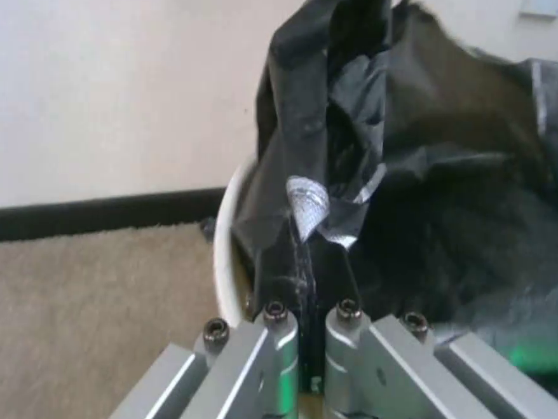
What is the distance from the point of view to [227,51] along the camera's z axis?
1.469 feet

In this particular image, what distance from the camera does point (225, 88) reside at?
475mm

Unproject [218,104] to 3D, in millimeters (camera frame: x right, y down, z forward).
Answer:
(-96, -124, 486)

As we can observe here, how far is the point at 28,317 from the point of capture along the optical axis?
42.4 centimetres

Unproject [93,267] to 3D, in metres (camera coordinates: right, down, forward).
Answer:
(-0.299, 0.070, 0.488)

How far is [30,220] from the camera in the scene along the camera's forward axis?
50.3 cm

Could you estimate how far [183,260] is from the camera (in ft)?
1.722

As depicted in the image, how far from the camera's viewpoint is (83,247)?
0.509m

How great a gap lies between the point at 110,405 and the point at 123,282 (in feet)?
0.489

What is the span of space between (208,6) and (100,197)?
30.4 cm

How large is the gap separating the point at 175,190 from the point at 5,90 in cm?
25.3

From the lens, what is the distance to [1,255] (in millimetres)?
481

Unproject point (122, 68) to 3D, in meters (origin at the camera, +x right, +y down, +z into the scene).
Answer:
(-0.218, -0.147, 0.425)

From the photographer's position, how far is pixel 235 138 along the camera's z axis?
0.524 m

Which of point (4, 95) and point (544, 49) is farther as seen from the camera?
point (544, 49)

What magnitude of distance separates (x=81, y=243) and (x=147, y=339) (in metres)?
0.194

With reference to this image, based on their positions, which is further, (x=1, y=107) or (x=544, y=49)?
(x=544, y=49)

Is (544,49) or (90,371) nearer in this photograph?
(90,371)

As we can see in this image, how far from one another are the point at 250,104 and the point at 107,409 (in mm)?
373

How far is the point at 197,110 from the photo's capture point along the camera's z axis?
1.584 ft

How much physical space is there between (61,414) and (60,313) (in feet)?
0.386
